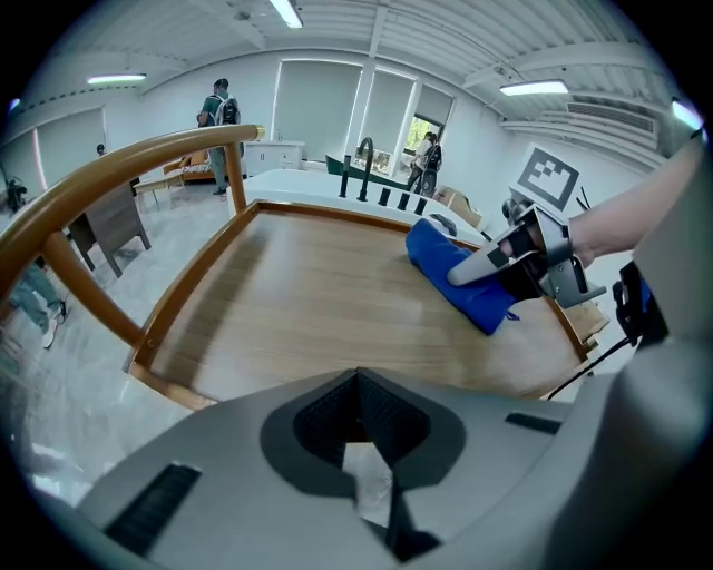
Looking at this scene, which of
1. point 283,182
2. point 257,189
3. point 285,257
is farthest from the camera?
point 283,182

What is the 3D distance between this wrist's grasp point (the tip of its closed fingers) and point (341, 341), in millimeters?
33

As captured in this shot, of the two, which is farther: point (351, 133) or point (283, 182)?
point (351, 133)

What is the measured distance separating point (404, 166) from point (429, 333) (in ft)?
13.551

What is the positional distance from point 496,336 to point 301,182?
110.1 centimetres

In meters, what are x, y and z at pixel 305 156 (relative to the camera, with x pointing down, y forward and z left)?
(-2.714, 2.899, 1.021)

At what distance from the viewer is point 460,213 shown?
249.8cm

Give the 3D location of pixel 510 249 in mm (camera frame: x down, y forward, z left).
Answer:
(-39, 136, -160)

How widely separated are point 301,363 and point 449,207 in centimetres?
315.6

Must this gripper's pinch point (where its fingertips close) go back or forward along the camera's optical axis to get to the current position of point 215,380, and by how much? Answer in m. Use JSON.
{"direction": "back", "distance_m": 0.019}

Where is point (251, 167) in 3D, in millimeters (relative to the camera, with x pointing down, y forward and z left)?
(-2240, 2457, 1936)

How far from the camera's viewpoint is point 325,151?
113.29 inches

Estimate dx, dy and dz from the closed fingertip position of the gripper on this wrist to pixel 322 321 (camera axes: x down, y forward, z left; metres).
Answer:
(-0.024, 0.035, 0.037)

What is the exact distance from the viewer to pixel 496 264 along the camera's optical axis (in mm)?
146

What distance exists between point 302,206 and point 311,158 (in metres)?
3.786

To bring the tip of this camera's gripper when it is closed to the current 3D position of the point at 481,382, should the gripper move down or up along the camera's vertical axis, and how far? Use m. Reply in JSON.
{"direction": "down", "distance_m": 0.037}

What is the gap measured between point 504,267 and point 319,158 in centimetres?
397.9

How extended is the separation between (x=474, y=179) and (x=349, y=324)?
15.392 feet

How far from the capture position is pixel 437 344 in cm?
14.9

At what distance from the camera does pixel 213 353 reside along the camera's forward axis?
0.103m

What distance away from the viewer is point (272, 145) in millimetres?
2252

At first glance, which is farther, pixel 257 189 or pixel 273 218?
pixel 257 189

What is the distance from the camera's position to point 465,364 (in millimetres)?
138

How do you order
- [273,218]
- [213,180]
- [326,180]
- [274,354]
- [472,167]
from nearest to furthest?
1. [274,354]
2. [273,218]
3. [326,180]
4. [213,180]
5. [472,167]

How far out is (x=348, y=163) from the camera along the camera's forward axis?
25.38 inches

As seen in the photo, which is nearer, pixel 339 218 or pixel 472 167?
pixel 339 218

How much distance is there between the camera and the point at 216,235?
172 mm
